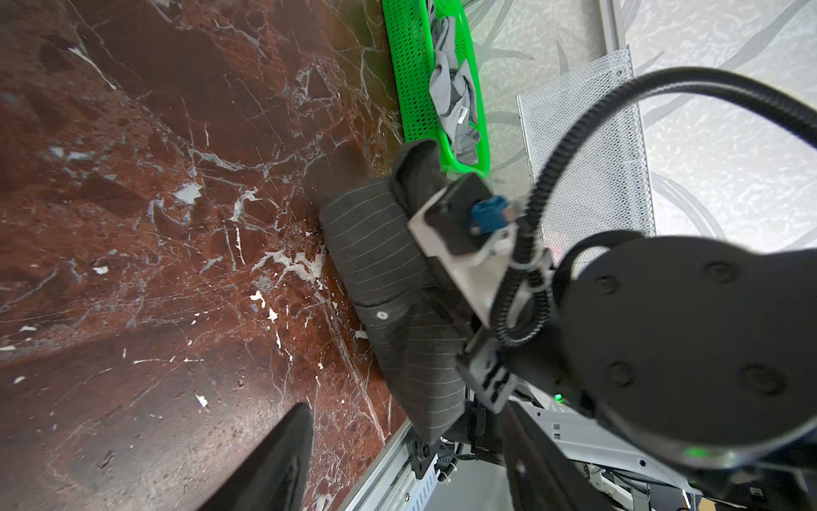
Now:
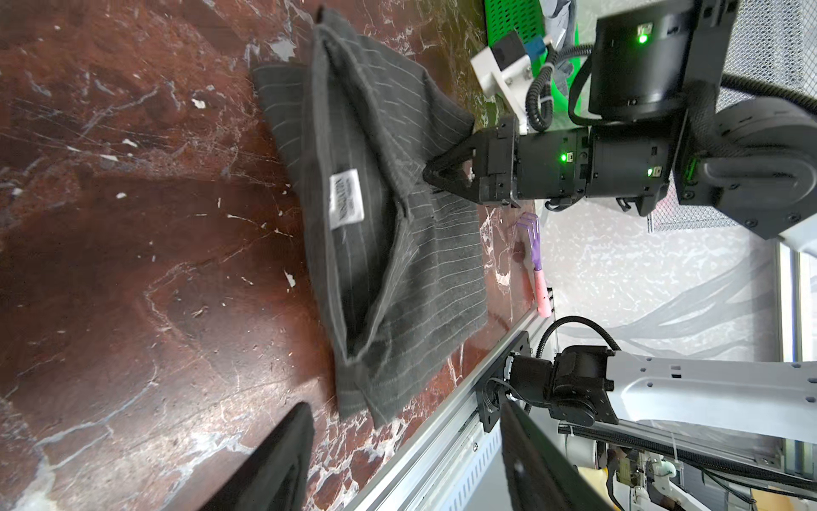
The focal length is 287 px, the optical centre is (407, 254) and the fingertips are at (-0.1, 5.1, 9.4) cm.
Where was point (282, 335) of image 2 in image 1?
[194, 455]
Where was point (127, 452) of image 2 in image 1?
out of view
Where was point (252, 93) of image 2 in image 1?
[156, 243]
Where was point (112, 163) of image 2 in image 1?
[9, 353]
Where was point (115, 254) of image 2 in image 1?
[13, 437]
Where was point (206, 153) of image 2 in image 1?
[109, 312]
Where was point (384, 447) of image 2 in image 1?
out of view
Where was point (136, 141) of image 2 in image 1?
[35, 324]
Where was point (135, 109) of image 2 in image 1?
[34, 296]
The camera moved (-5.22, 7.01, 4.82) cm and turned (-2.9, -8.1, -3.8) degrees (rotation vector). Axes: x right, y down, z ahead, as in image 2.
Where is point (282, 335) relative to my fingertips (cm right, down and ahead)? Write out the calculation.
Match in image 1: (194, 455)
Lens distortion: small, but non-square pixels can throw off triangulation
Depth ≈ 20.0 cm
Right of the camera ≈ -8.7 cm
Down from the camera ≈ 5.3 cm
From the fingertips = (right, down, depth) − fingertips = (-8.7, 5.3, 20.0) − (-0.1, 5.1, 9.4) = (-8.6, 0.2, 10.6) cm
Between the fingers? no
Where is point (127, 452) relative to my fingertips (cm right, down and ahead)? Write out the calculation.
Match in image 1: out of view, so can't triangulate
Depth ≈ 14.0 cm
Right of the camera ≈ -13.7 cm
Down from the camera ≈ 9.1 cm
From the fingertips = (right, down, depth) − fingertips = (-13.7, 9.1, 14.0) − (-0.1, 5.1, 9.4) = (-13.6, 4.0, 4.6) cm
Between the fingers? no
